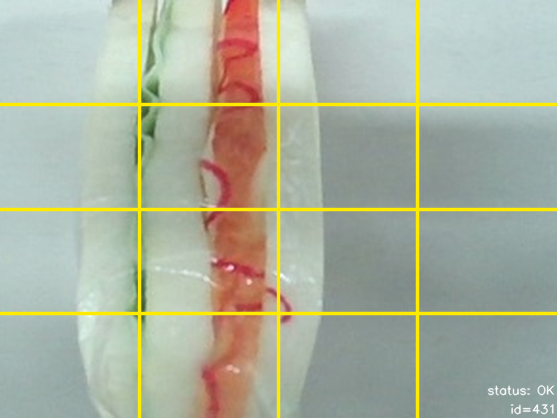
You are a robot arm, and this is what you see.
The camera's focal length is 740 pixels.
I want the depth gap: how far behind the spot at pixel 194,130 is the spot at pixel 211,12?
~2.4 cm
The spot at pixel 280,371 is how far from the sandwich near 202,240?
~2.6 cm
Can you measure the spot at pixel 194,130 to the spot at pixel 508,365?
~19.1 cm
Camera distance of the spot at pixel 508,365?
~28.5 cm
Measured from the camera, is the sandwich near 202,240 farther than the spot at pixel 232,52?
no
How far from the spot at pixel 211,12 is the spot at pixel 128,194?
~5.4 cm
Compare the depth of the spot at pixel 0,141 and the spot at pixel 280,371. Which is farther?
the spot at pixel 0,141
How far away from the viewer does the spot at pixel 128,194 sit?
~13.6 cm
